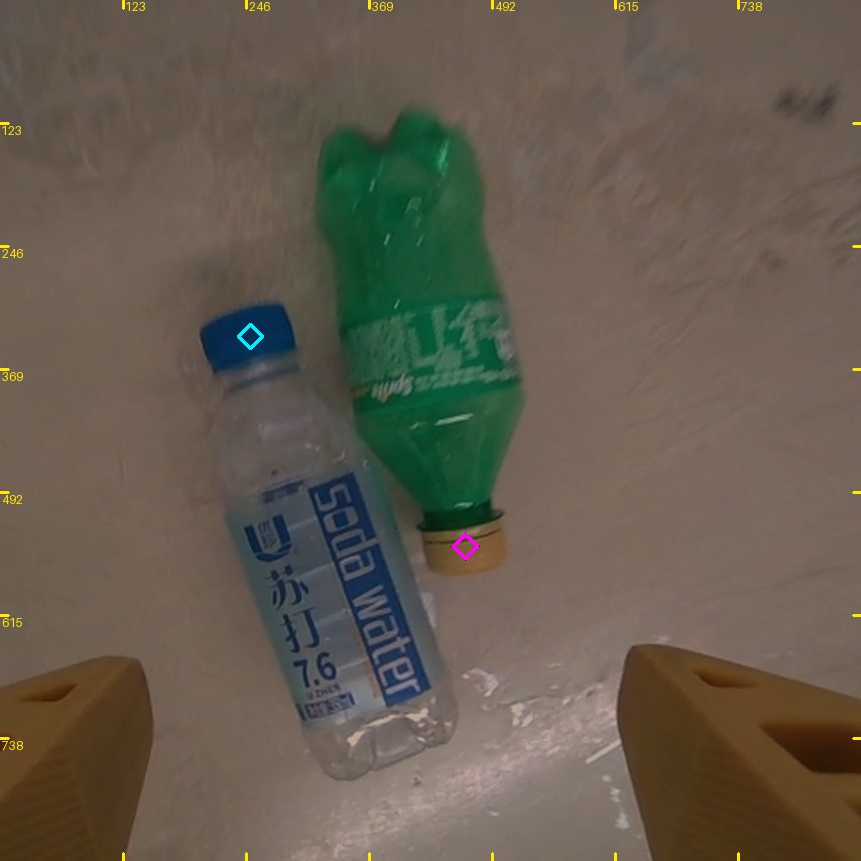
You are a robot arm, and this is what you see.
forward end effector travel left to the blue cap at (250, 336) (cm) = 16
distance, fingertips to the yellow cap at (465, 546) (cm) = 15
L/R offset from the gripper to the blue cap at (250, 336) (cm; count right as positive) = -4
